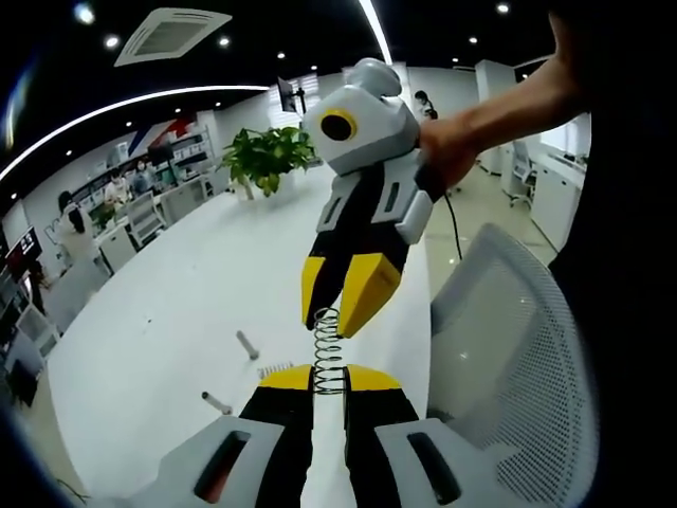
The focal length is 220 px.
In this photo, of the spot at (203, 210) and the spot at (258, 205), the one closer to the camera is the spot at (258, 205).
In this photo, of the spot at (413, 323) and the spot at (146, 214), the one closer to the camera is the spot at (413, 323).
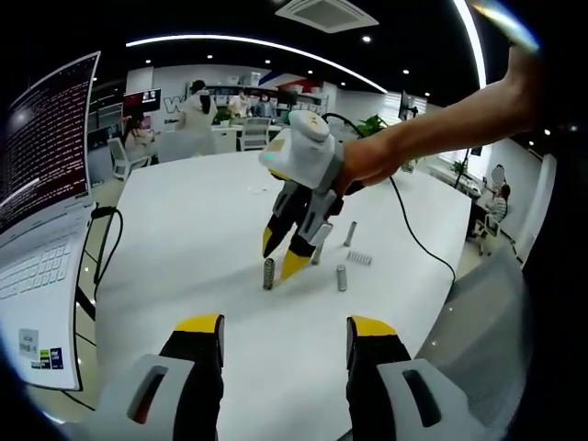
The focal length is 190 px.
In this photo, of the spot at (206, 220) and the spot at (406, 141), the one closer to the camera is the spot at (406, 141).
In this photo, of the spot at (368, 279) and the spot at (248, 66), the one closer to the camera is the spot at (368, 279).
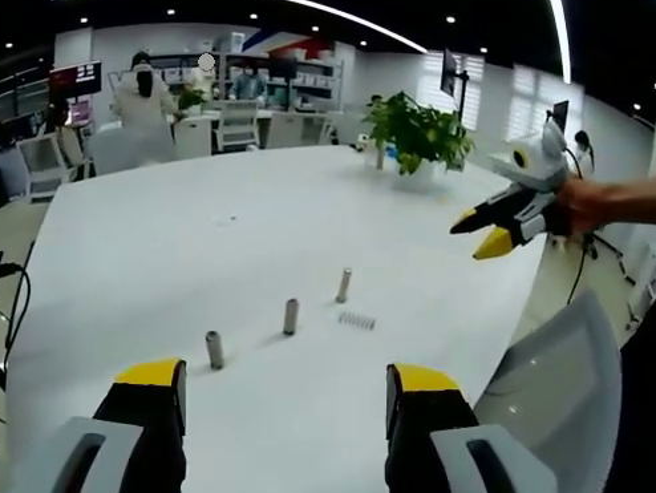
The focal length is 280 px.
In this photo, of the spot at (376, 409) and the spot at (395, 390), the one closer to the camera is the spot at (395, 390).
In this photo, of the spot at (294, 411) and the spot at (61, 182), the one closer to the camera is the spot at (294, 411).
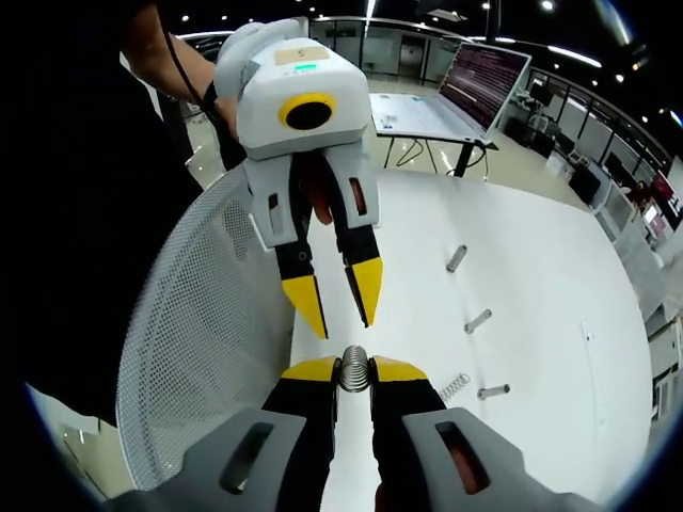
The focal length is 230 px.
In this photo, of the spot at (235, 338) and the spot at (171, 239), the one closer to the camera is the spot at (171, 239).
In this photo, of the spot at (429, 238) and the spot at (345, 83), the one closer to the camera is the spot at (345, 83).
